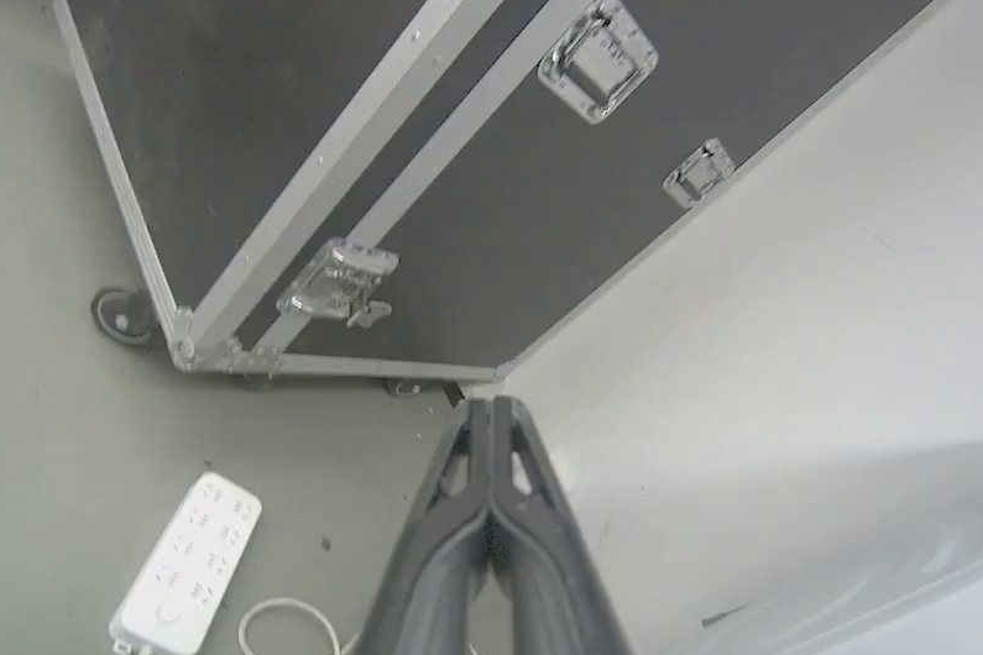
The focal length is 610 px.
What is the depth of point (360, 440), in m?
1.175
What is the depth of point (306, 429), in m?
1.097
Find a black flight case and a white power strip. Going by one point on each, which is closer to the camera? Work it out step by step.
Black flight case: pixel (514, 198), depth ≈ 93.3 cm
White power strip: pixel (187, 567), depth ≈ 75.4 cm
Comparison: 75.4 < 93.3
Closer: white power strip
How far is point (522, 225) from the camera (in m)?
0.994
